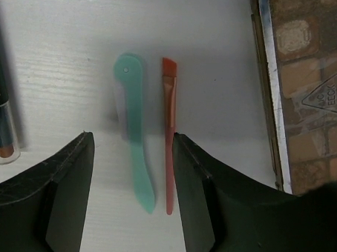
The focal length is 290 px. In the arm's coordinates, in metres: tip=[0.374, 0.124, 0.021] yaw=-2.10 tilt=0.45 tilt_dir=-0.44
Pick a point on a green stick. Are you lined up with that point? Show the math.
Green stick: pixel (136, 132)
Spot straight below the gripper: (133, 120)
Offset right in the picture ≈ 0.001 m
Offset up in the picture ≈ -0.008 m
Picture right, in the arm's axes = (cos(yaw), sin(yaw)) = (cos(-2.10), sin(-2.10)) = (-0.505, -0.863)
Picture up, in the arm's axes = (-sin(yaw), cos(yaw)) = (0.863, -0.505)
Move = offset right × picture right + offset up × picture up = 0.001 × (-0.505, -0.863) + (-0.008) × (0.863, -0.505) = (-0.007, 0.003) m
Goal = tip + move = (0.374, 0.124) + (-0.007, 0.003) = (0.367, 0.127) m
Length of the move = √((-0.007)² + 0.003²) = 0.008 m
Lined up (within 0.02 m)? 0.008 < 0.02, so yes
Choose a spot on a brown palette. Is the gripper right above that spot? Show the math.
Brown palette: pixel (316, 69)
Spot straight below the gripper: (133, 120)
Offset right in the picture ≈ 0.091 m
Offset up in the picture ≈ 0.034 m
Picture right, in the arm's axes = (cos(yaw), sin(yaw)) = (cos(-2.10), sin(-2.10)) = (-0.505, -0.863)
Picture up, in the arm's axes = (-sin(yaw), cos(yaw)) = (0.863, -0.505)
Move = offset right × picture right + offset up × picture up = 0.091 × (-0.505, -0.863) + 0.034 × (0.863, -0.505) = (-0.017, -0.096) m
Goal = tip + move = (0.374, 0.124) + (-0.017, -0.096) = (0.357, 0.028) m
Length of the move = √((-0.017)² + (-0.096)²) = 0.097 m
Lined up (within 0.02 m)? 0.097 ≥ 0.02, so no
